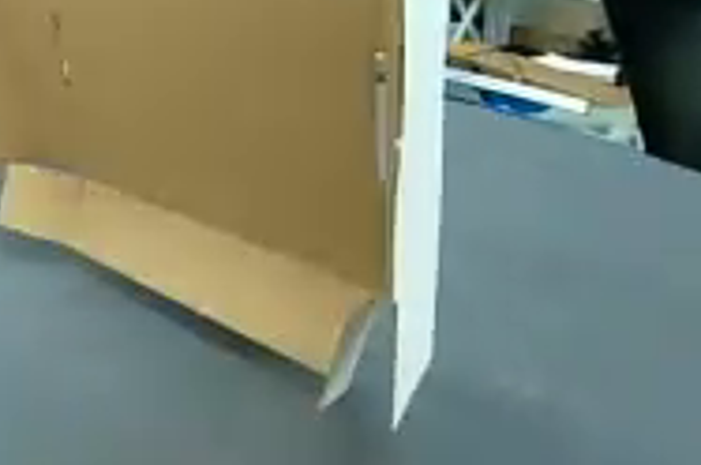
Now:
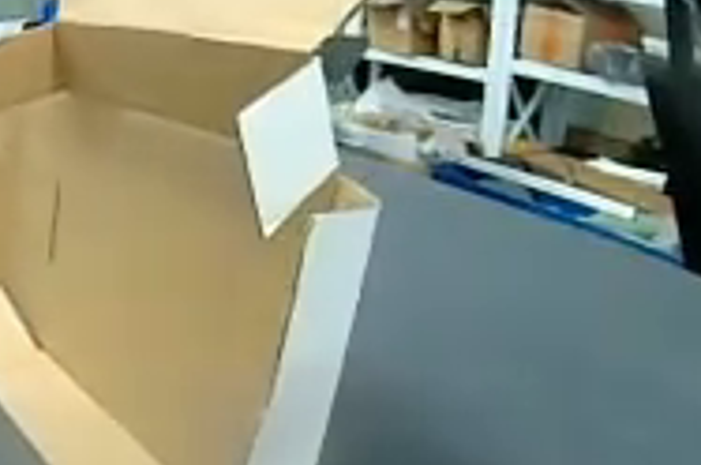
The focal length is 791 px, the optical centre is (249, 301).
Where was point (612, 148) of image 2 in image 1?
[560, 43]
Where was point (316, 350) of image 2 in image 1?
moved
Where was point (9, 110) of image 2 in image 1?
moved
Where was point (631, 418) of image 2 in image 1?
[618, 319]
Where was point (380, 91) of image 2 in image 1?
hidden
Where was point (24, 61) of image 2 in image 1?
moved
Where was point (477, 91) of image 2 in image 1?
out of view
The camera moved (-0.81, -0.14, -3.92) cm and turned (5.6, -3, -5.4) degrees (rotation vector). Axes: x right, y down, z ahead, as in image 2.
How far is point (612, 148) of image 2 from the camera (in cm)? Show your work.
Same point in image 1: (560, 43)
Lens distortion: too large to triangulate
Depth ~ 305.8 cm
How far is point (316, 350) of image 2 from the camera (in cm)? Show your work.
Same point in image 1: it moved, so can't triangulate
Depth ~ 22.0 cm
